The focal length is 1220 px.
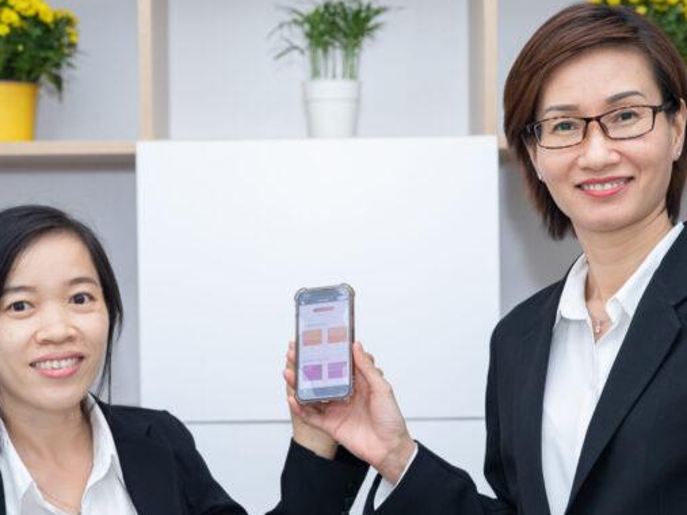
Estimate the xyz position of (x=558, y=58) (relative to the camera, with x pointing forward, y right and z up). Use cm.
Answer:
(148, 26, 24)

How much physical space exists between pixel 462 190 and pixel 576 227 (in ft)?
3.38

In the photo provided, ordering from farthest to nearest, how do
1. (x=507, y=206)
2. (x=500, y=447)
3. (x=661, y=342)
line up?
1. (x=507, y=206)
2. (x=500, y=447)
3. (x=661, y=342)

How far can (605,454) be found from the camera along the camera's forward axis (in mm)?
1355

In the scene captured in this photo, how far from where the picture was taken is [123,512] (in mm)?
1601

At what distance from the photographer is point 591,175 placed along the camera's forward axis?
148 centimetres

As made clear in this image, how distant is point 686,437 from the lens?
1.32 meters

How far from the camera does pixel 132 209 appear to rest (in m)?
3.06

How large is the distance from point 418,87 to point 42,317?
1665mm

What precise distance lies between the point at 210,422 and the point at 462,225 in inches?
26.4

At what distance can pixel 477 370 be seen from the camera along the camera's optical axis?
2.55 m

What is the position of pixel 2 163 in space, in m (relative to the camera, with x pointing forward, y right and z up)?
(2.90, -0.81, 0.22)

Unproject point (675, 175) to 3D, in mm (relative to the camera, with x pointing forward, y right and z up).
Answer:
(1597, 431, 106)

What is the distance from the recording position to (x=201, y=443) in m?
2.55

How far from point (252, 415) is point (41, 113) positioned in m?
1.02

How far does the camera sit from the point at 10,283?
1.56 m

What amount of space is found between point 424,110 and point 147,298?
904 mm

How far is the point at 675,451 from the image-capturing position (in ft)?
4.32

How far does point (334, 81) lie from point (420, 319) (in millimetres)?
565

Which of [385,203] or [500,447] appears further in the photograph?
[385,203]

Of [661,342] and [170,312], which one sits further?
[170,312]

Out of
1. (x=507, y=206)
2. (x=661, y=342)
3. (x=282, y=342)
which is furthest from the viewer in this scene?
(x=507, y=206)

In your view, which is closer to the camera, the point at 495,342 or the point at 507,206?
the point at 495,342
